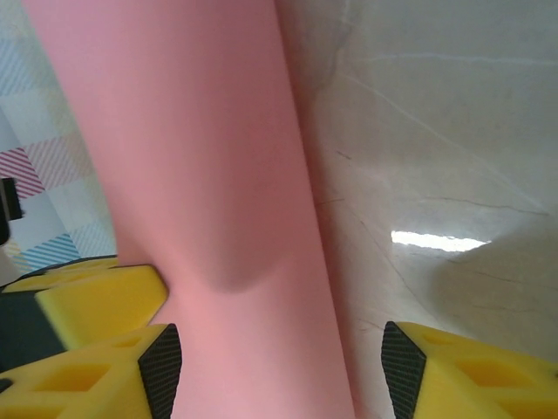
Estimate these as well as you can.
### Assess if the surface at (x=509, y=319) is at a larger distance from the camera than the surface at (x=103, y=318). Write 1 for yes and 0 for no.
0

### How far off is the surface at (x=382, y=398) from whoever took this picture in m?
0.131 metres

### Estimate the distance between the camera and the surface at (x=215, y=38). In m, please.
0.086 metres

